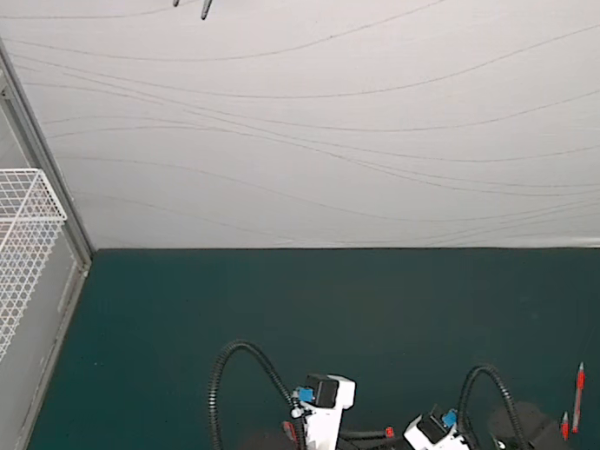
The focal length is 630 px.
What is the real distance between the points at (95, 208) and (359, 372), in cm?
73.8
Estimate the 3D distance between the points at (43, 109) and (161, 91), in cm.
19.5
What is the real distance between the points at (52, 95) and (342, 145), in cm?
47.0
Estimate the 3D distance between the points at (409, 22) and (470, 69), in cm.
12.3
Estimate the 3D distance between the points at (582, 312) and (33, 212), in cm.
90.0
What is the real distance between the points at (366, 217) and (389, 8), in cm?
38.7
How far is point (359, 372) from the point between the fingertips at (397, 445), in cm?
11.2
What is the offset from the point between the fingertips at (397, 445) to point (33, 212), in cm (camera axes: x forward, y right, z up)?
-0.8, -43.0, 27.6
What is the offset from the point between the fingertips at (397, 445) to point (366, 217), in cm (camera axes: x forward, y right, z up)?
43.3, -3.5, 33.4
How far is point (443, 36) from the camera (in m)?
0.937
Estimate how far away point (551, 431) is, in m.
0.639
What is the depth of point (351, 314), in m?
1.147
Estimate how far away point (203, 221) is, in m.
1.215
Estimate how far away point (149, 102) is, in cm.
102.1
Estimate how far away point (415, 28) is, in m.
0.920
